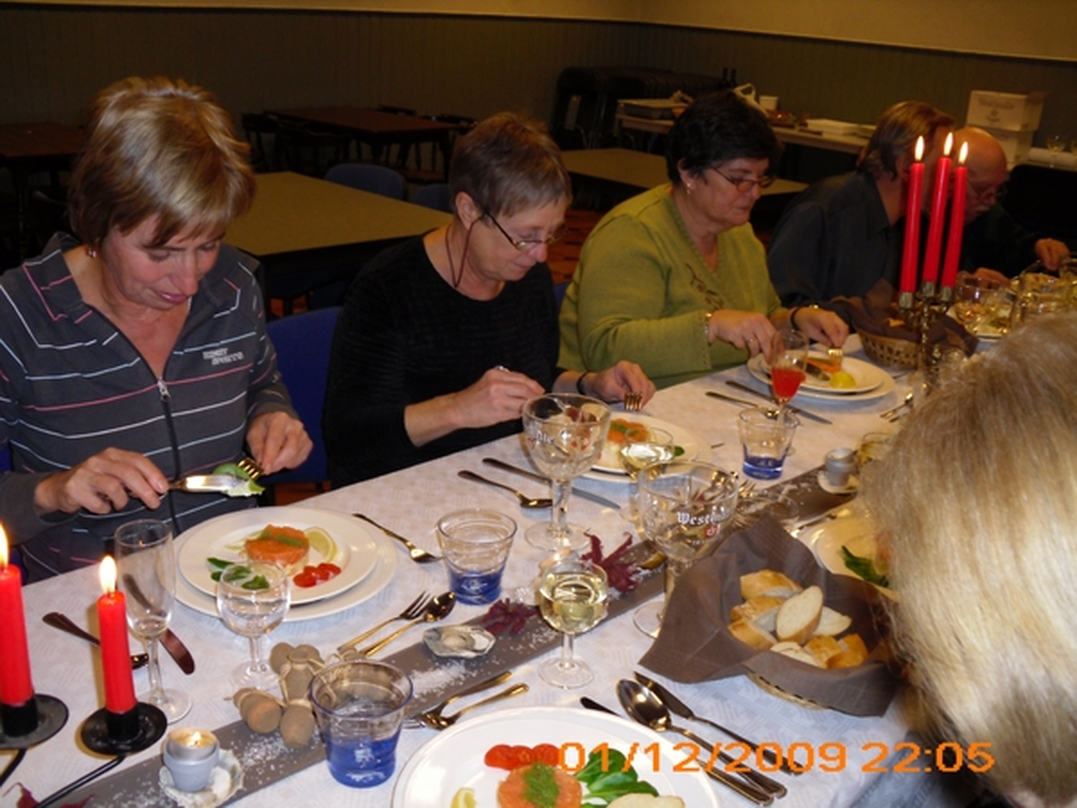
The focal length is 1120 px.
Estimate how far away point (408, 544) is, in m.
1.392
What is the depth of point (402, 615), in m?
1.206
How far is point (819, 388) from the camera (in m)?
2.048
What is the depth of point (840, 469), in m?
1.636
